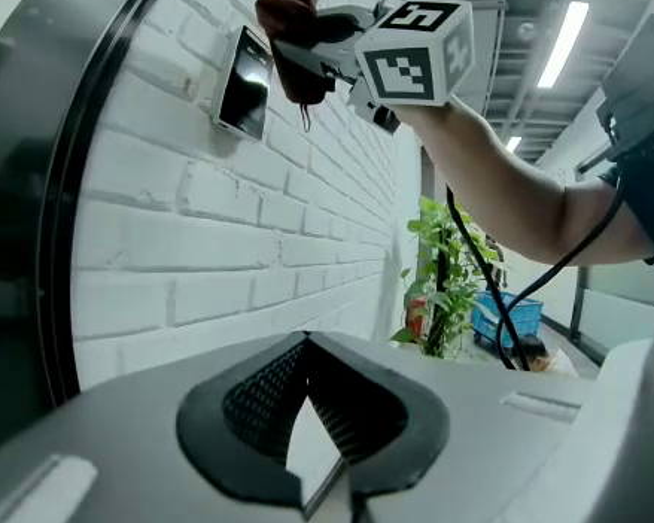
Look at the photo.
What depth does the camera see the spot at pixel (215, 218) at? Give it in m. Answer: 0.255 m
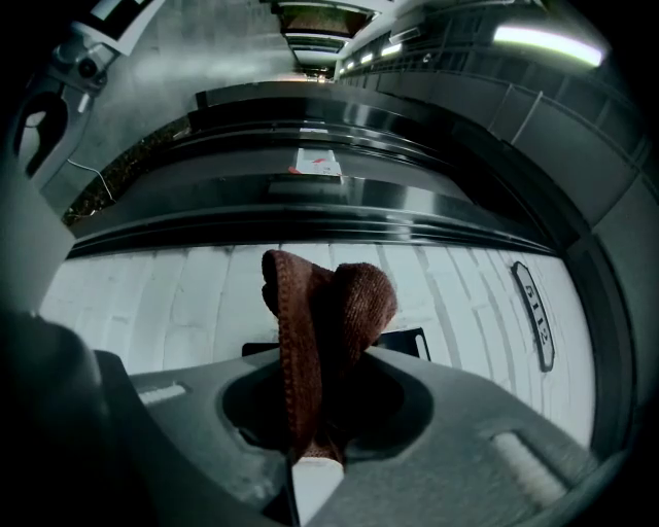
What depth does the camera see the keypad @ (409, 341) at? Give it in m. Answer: 0.122 m
